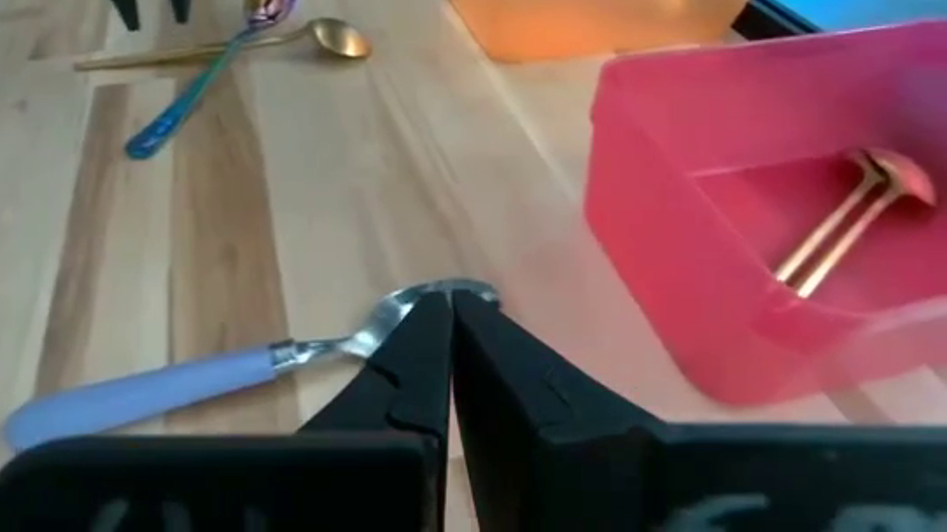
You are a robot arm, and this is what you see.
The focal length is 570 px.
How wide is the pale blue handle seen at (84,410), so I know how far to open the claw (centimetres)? 1.5 cm
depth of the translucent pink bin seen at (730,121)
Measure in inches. 10.3 in
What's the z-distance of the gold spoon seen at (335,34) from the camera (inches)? 13.7 in
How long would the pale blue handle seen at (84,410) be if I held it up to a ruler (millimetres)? 86 mm
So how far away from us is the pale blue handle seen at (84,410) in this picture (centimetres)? 18.5 cm
